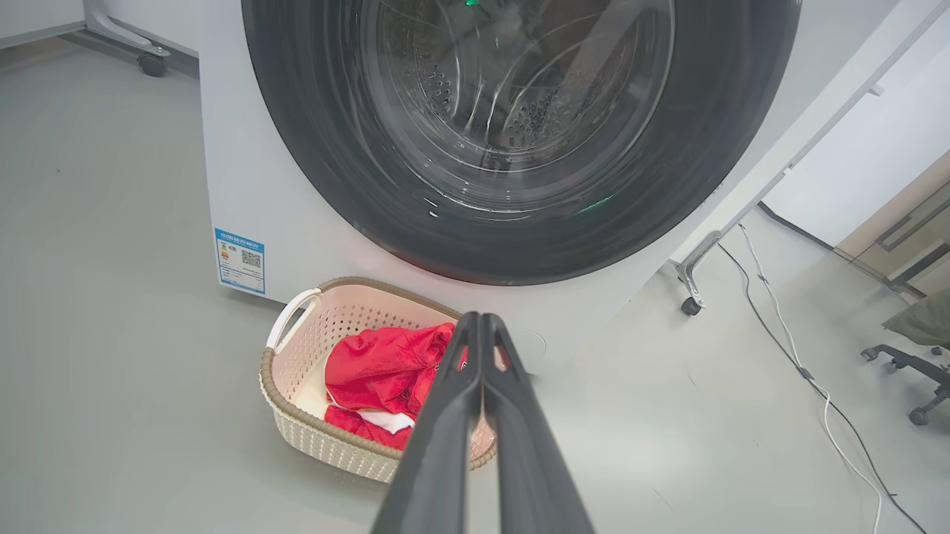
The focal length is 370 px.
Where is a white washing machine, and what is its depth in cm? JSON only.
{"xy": [470, 149], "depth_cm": 41.3}
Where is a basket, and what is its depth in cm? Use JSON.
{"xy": [358, 305], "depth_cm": 50.2}
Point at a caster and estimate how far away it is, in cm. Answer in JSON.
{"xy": [150, 61], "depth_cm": 81.0}
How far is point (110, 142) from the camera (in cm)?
65.8
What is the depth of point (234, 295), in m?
0.55
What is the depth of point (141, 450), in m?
0.38
